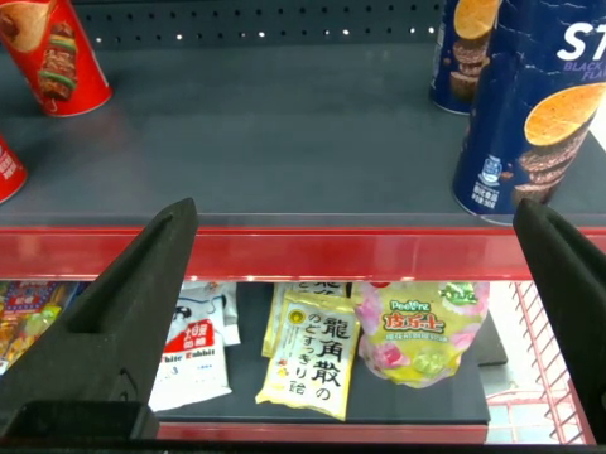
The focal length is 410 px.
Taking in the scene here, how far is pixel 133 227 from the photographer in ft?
0.903

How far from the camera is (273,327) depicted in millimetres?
677

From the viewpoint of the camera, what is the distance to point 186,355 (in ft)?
2.135

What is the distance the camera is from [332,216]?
0.268 metres

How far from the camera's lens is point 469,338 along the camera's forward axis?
1.734 ft

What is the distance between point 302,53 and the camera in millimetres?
475

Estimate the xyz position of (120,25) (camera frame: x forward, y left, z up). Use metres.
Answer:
(0.491, 0.212, 0.235)

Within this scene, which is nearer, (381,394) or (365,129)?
(365,129)

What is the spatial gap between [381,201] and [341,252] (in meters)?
0.047

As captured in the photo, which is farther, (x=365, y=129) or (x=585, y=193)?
(x=365, y=129)

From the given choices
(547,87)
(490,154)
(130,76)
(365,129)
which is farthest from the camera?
(130,76)

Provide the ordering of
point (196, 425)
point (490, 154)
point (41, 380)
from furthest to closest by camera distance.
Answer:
1. point (196, 425)
2. point (490, 154)
3. point (41, 380)

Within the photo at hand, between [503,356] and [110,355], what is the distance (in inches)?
43.70

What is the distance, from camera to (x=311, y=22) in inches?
18.58

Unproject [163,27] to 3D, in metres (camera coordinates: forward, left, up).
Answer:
(0.489, 0.162, 0.234)

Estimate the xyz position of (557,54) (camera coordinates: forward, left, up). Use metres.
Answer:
(0.180, -0.115, 0.078)

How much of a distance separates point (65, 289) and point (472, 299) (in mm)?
667

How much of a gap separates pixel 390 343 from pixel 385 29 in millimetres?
401

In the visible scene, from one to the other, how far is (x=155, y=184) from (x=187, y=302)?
431 mm

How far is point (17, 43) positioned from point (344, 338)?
1.782 feet

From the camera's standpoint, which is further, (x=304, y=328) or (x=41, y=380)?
(x=304, y=328)

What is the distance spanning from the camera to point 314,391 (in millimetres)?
614

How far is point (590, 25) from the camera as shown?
0.169 metres
